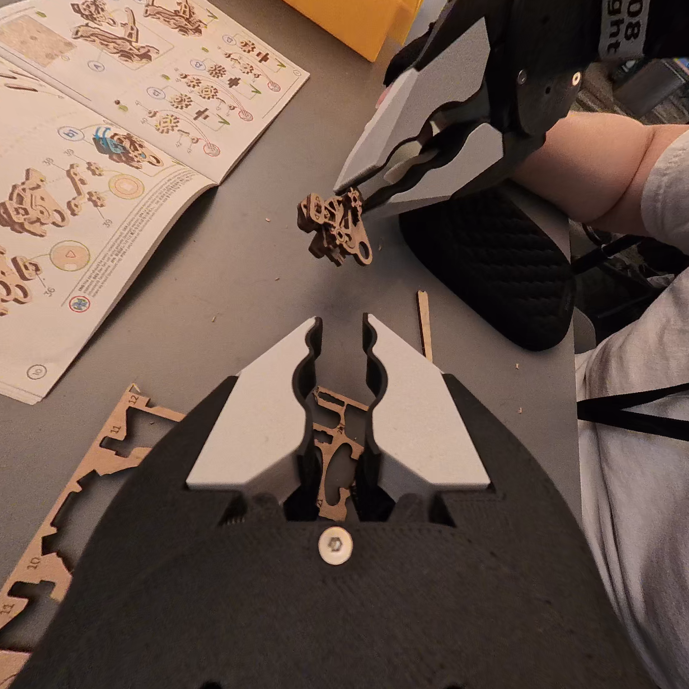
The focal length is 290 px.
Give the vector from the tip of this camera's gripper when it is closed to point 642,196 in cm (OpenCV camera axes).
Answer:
(31.1, -14.0, 14.8)

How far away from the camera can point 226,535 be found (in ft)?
0.17

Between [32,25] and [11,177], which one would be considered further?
[32,25]

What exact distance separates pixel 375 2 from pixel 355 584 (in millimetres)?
391

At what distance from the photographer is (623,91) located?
288.9 centimetres

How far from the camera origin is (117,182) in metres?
0.15

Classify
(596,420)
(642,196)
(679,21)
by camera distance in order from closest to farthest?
(679,21), (596,420), (642,196)

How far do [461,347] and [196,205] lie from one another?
20.7 cm

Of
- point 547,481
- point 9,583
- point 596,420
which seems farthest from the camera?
point 596,420

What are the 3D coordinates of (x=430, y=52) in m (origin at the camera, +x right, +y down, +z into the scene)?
(0.041, -0.138, 0.136)

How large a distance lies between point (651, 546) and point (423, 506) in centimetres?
30.9

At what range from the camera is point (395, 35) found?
266mm

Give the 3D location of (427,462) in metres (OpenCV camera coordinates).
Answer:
(0.019, 0.028, 0.068)

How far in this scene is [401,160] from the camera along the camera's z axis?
26.1cm

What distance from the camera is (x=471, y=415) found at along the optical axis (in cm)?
8.0

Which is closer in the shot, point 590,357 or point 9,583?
point 9,583

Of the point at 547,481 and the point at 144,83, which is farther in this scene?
the point at 144,83

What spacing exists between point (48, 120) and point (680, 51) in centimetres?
29.6

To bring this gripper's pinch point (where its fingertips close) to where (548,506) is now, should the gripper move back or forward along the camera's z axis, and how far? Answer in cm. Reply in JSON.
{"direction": "back", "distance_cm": 9.3}

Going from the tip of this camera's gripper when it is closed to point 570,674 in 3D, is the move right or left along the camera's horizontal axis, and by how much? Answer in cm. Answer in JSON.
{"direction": "right", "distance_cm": 3.0}

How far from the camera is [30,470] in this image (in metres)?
0.12

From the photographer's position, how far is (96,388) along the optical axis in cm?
13.2

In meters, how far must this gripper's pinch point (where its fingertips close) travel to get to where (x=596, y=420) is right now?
0.27

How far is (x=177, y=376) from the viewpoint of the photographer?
0.479ft

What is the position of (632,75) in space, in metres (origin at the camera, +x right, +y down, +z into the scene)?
(2.797, -2.615, 2.811)

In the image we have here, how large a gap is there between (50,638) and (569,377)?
0.33 metres

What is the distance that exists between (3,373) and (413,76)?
0.743ft
